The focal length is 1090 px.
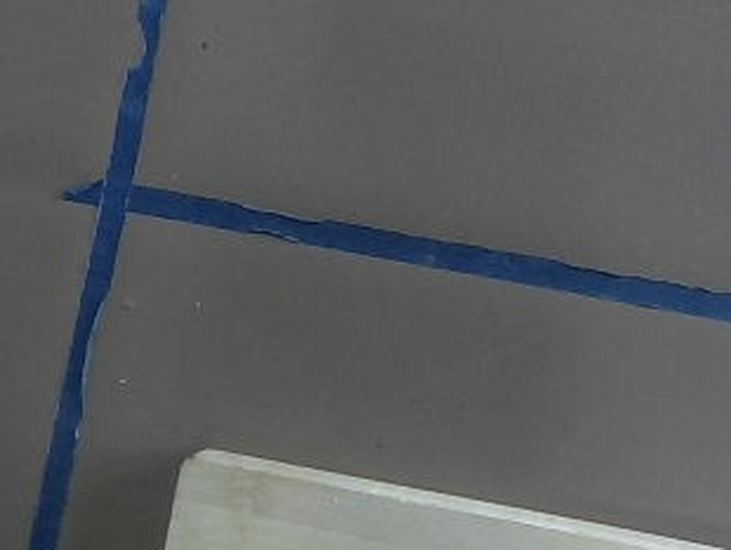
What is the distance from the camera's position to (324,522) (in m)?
0.372

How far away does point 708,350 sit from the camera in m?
0.361

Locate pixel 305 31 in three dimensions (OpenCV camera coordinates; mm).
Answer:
(-21, -86, 388)

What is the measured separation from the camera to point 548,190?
37.1 cm

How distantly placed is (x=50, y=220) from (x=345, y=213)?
4.19 inches

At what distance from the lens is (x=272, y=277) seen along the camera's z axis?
39.1 centimetres

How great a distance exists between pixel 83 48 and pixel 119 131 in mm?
33

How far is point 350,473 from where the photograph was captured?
0.385m

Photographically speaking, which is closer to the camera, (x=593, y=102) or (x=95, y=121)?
(x=593, y=102)

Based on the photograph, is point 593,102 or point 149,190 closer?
point 593,102

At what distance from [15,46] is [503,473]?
0.232 metres

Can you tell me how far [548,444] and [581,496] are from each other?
2.1cm

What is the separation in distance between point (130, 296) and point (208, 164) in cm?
5.4

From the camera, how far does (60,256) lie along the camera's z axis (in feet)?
1.332

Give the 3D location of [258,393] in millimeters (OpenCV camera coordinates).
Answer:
(-37, 41, 392)

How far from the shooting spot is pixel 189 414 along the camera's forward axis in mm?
397

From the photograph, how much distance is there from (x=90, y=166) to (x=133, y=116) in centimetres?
2.3

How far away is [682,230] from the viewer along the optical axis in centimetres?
36.2

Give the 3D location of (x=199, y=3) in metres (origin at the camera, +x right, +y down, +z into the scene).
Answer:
(-0.059, -0.097, 0.395)

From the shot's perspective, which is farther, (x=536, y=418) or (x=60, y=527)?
(x=60, y=527)

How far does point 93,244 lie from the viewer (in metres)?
0.404
